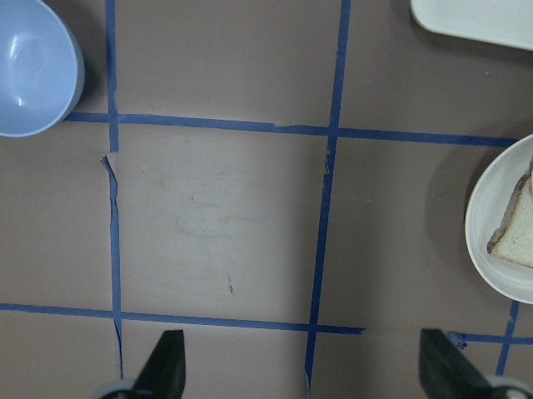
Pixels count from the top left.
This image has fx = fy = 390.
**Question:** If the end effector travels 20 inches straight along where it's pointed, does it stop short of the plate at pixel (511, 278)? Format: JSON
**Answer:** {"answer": false}

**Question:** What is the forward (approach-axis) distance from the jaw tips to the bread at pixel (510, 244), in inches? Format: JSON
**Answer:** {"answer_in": 10.3}

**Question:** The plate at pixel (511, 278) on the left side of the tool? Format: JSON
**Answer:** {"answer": false}

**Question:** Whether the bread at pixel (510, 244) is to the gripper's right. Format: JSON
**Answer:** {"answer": true}

